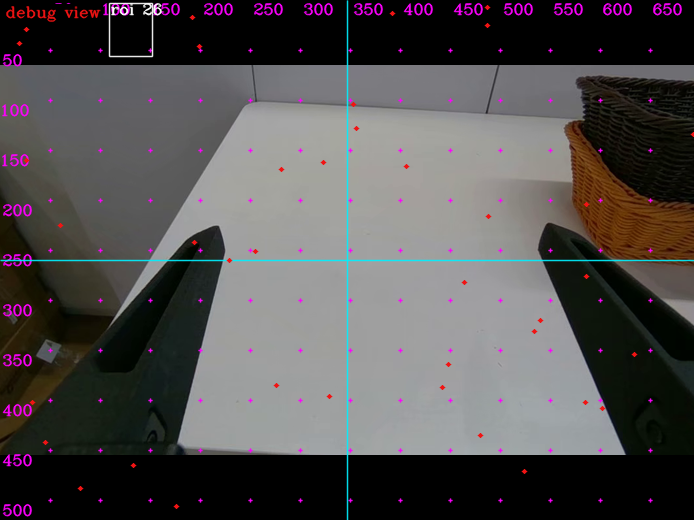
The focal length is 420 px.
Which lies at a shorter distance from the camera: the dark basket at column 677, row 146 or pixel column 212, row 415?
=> pixel column 212, row 415
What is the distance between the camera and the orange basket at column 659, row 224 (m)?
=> 0.395
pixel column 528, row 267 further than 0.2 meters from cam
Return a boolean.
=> true
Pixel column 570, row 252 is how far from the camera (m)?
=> 0.108
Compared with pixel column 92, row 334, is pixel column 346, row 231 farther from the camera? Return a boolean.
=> false
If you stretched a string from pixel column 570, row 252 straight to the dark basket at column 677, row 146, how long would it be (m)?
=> 0.352
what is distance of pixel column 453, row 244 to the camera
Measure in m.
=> 0.444
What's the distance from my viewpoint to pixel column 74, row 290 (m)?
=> 1.134
